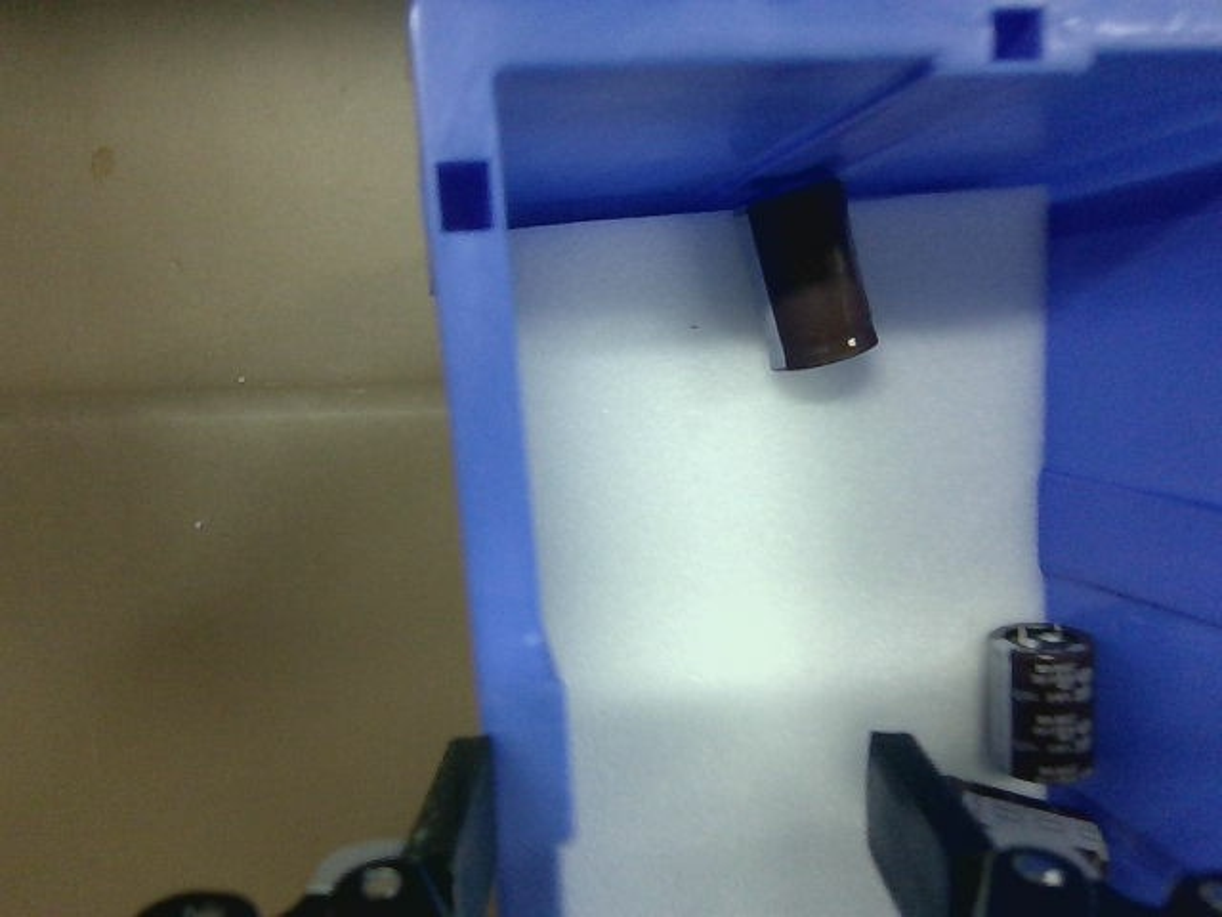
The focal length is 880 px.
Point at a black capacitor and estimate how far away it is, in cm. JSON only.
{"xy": [1041, 663], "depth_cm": 26.0}
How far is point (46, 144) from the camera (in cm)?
26.9
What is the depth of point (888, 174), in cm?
22.4
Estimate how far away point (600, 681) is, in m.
0.28
